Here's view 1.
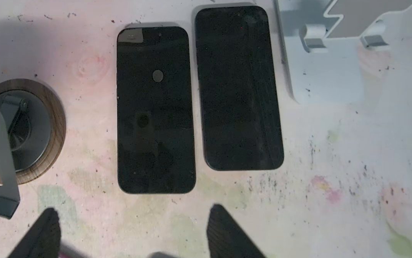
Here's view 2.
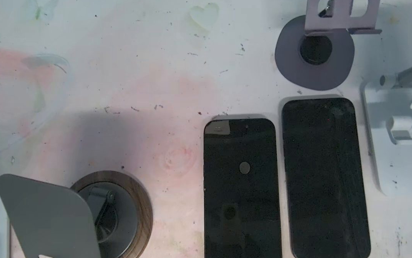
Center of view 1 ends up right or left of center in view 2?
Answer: right
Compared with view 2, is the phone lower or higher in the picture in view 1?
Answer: higher
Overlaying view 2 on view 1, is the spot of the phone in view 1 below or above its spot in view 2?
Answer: above
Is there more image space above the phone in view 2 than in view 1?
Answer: yes
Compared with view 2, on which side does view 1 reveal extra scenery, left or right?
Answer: right
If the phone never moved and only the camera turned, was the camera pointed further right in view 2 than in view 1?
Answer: no
